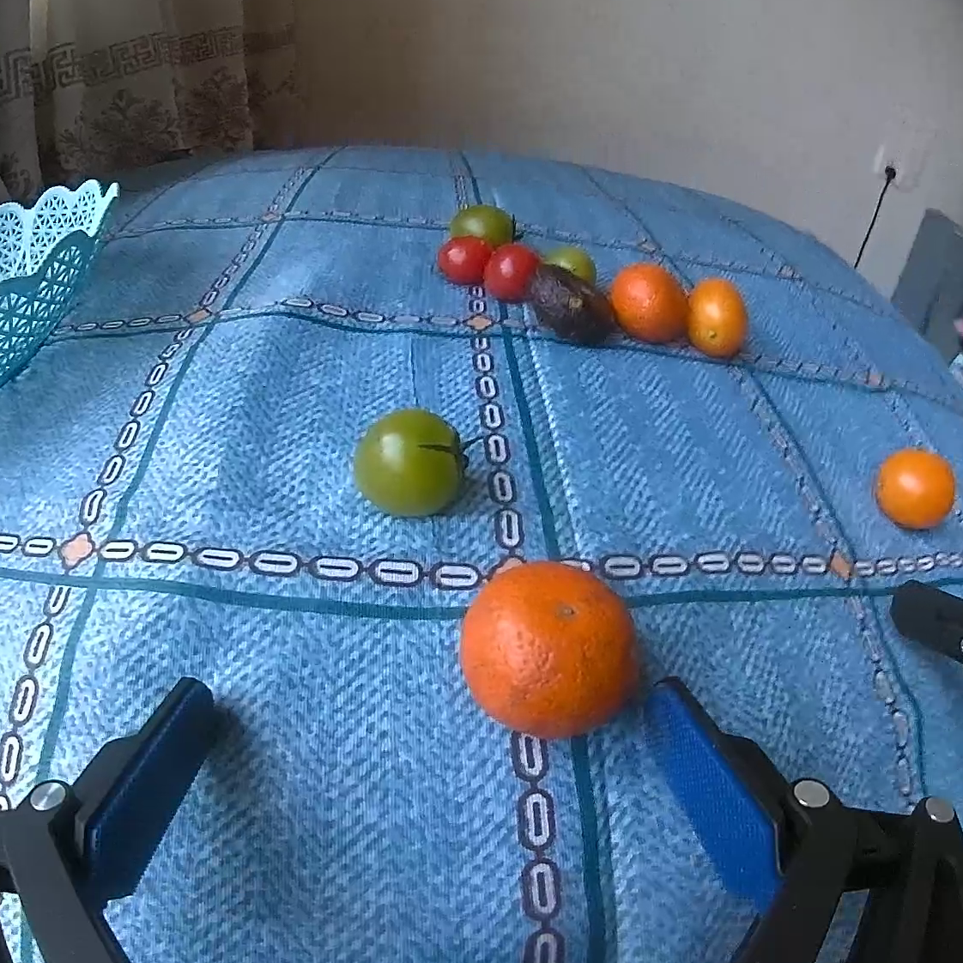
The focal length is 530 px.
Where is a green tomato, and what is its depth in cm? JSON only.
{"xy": [410, 463], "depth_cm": 13.3}
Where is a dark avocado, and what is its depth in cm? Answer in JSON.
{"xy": [567, 304], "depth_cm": 19.7}
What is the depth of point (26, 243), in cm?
21.5
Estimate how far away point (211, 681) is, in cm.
11.4
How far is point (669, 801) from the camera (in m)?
0.103
